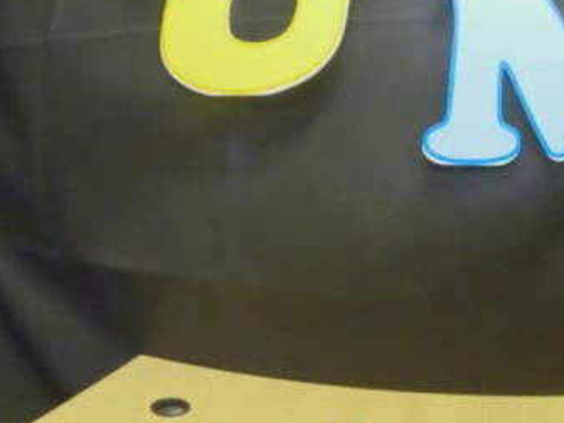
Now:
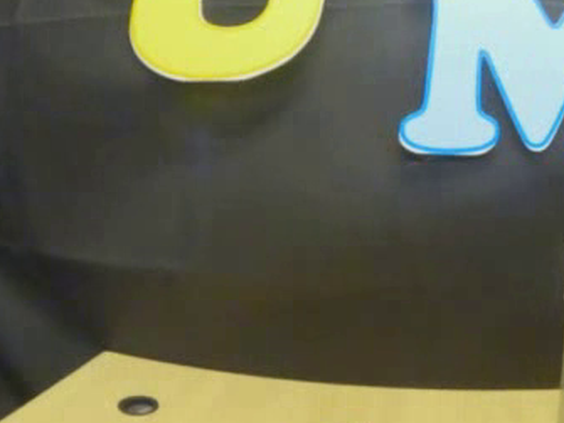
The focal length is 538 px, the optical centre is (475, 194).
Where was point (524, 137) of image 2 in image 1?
[546, 147]
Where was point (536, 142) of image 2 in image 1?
[558, 152]
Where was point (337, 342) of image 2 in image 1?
[364, 348]
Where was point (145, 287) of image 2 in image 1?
[178, 293]
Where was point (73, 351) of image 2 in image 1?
[109, 355]
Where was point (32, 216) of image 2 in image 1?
[68, 225]
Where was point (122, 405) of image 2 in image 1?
[154, 407]
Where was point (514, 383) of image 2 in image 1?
[532, 389]
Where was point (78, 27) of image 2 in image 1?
[110, 43]
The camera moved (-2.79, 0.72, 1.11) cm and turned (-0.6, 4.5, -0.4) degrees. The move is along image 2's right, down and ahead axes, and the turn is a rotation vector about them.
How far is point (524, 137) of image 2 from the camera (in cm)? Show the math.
Match in image 1: (546, 147)
Lens distortion: too large to triangulate
Depth ≈ 77.8 cm
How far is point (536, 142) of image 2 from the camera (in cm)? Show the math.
Match in image 1: (558, 152)
Lens distortion: too large to triangulate
Depth ≈ 78.4 cm
